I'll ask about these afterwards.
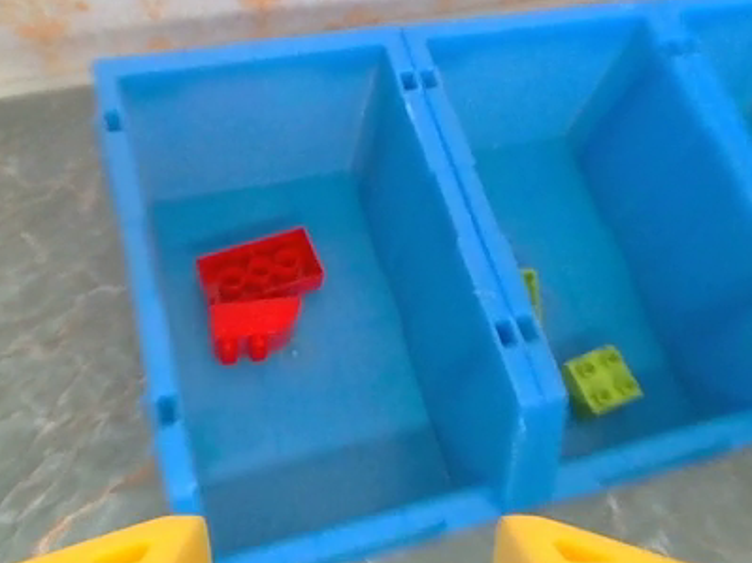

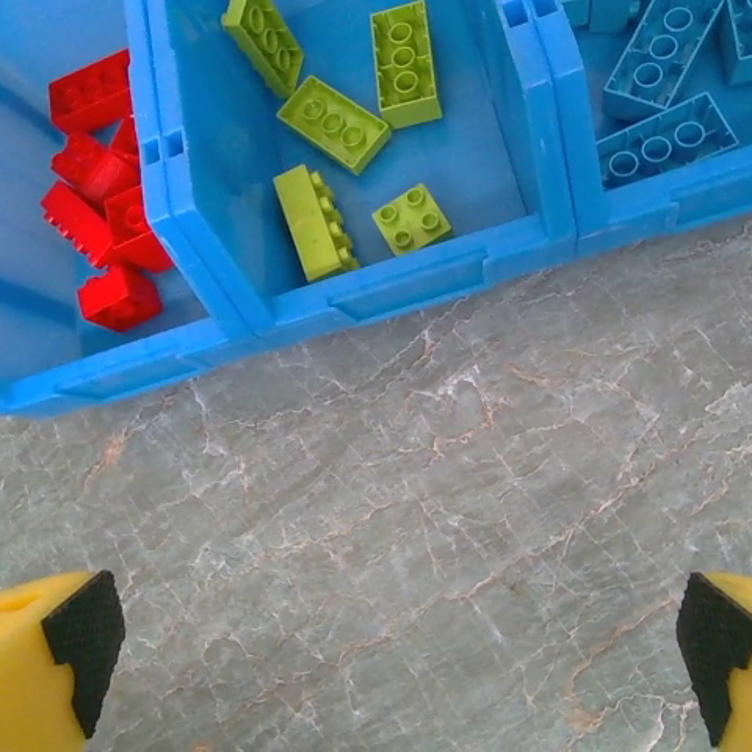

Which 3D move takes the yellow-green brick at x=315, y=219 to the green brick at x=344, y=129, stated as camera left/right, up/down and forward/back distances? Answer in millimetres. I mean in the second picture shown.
right: 12, up: 58 and forward: 28
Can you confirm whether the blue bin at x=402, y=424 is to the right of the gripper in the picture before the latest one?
yes
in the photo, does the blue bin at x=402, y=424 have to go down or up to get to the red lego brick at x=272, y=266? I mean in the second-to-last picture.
up
